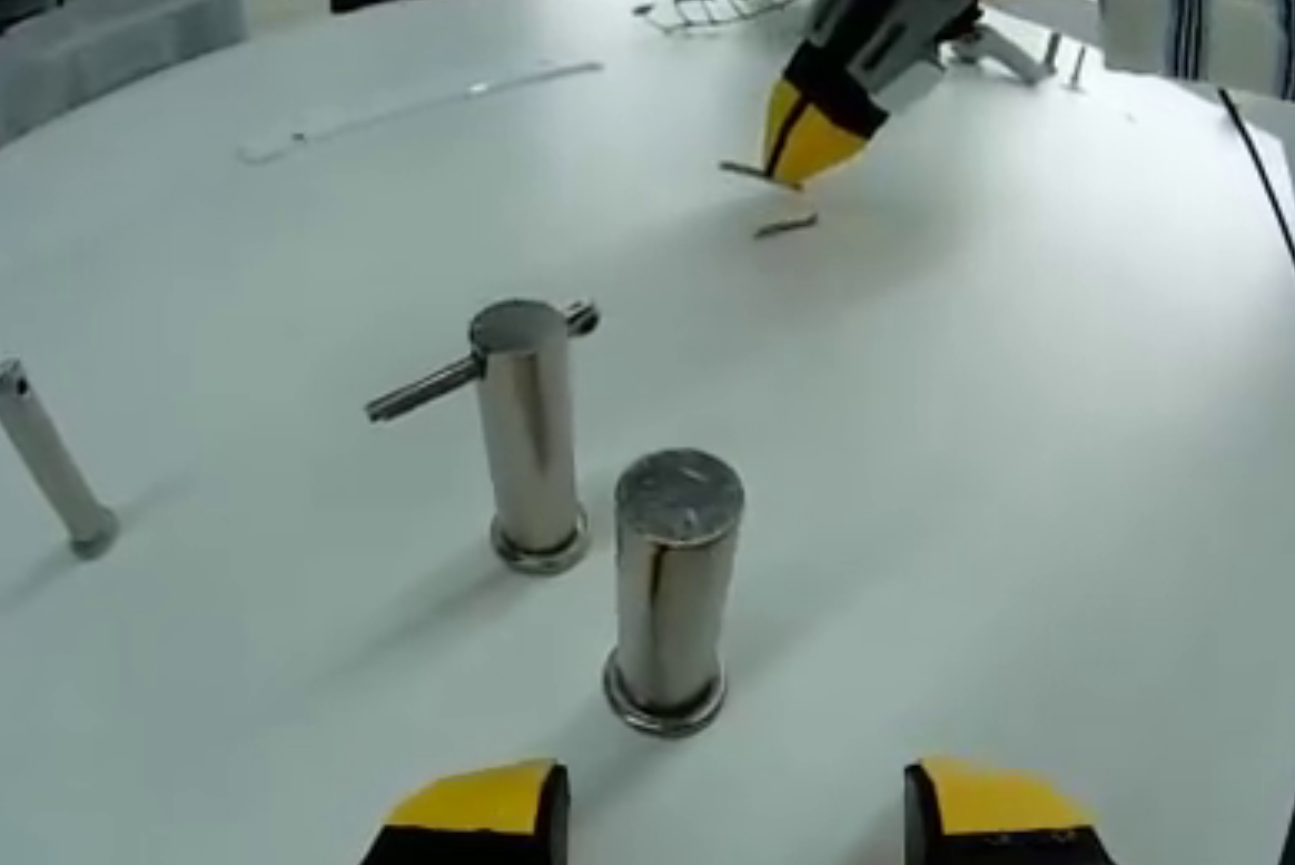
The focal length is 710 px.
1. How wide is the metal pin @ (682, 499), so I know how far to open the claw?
0.017 m
